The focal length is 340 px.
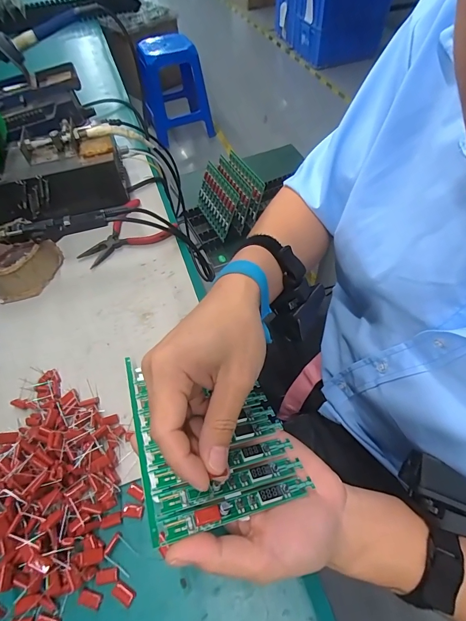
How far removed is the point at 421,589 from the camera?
0.237m

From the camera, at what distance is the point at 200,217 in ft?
2.781

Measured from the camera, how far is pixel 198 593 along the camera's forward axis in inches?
9.48

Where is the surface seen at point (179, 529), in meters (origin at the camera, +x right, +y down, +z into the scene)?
(-0.034, 0.137, 0.211)

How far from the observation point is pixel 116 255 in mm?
435

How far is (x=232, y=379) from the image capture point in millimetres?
224

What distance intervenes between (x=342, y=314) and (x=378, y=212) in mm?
177

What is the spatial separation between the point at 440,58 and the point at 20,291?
44.7 cm

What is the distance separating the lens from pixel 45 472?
25.6 cm

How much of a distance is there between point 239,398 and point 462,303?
0.575 ft

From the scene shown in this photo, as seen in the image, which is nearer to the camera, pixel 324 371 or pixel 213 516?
pixel 213 516

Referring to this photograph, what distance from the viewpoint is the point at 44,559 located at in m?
0.236

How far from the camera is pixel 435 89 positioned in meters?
0.230

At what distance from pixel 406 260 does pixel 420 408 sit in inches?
5.37

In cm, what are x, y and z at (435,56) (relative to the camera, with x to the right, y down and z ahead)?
(13.2, -16.6, 22.0)

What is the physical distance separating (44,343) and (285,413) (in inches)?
15.94

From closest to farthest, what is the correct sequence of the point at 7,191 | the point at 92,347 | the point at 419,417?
the point at 419,417, the point at 92,347, the point at 7,191

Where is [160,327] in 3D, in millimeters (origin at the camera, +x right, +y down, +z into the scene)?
(-80, 18, 372)

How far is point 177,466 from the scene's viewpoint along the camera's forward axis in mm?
203

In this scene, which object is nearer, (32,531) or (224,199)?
(32,531)

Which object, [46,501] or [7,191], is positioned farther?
[7,191]

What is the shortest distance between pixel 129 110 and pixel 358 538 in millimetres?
747

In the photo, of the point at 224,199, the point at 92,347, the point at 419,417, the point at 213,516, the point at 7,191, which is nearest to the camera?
the point at 213,516
